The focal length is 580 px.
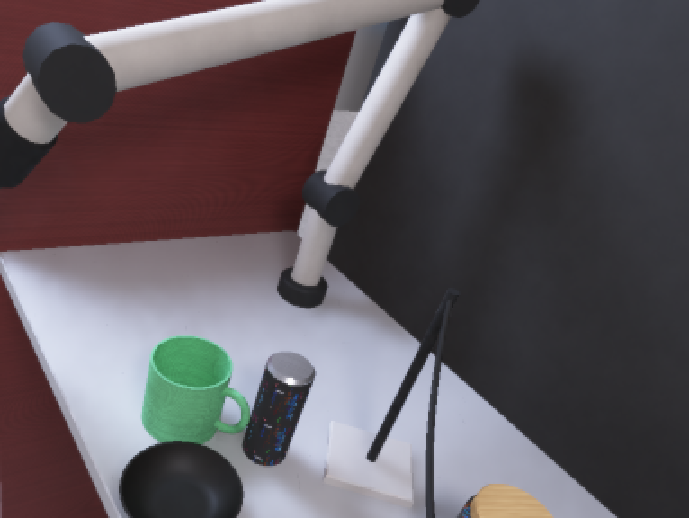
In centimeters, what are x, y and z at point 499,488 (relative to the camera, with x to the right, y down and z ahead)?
(14.0, 20.9, 52.4)

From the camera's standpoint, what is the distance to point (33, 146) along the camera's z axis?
0.509 meters

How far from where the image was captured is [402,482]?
2.154 ft

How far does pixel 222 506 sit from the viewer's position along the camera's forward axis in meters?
0.553

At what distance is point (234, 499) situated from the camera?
55.3 centimetres

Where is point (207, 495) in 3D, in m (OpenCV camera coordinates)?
(-0.142, 0.246, 0.565)

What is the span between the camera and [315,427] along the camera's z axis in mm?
713

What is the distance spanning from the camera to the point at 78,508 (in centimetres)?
123.3

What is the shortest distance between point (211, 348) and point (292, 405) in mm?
132

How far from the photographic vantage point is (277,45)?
623 mm

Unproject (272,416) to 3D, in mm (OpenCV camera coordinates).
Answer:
(-76, 167, 591)

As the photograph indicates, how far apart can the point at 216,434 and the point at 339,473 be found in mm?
150

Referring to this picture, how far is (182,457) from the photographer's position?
583mm

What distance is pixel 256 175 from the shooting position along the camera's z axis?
1065mm

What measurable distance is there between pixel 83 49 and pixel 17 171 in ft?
0.498
